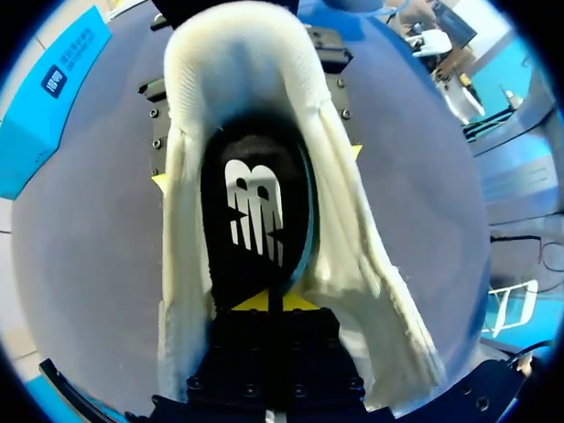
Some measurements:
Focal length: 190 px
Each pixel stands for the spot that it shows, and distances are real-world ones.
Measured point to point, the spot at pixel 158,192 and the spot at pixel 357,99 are 214 mm apart.
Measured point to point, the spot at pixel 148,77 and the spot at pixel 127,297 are 246 mm apart.
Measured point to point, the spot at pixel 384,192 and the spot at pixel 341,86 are 104 mm apart.
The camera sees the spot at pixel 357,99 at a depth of 172 mm.
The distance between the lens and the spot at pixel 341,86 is 91 mm.
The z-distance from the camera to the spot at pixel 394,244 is 153 mm.
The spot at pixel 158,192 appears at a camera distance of 137 mm.
